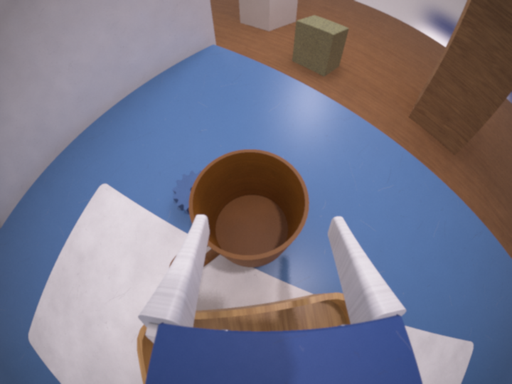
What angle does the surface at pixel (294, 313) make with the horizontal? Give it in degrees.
0 degrees
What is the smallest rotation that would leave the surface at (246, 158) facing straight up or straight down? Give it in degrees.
87 degrees
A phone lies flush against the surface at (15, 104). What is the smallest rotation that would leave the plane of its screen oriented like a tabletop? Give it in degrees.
90 degrees
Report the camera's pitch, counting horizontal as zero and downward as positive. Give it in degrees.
64 degrees
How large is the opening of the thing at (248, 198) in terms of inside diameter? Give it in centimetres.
8.6 centimeters
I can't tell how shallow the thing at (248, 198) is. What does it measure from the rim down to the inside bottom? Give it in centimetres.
7.6 centimeters
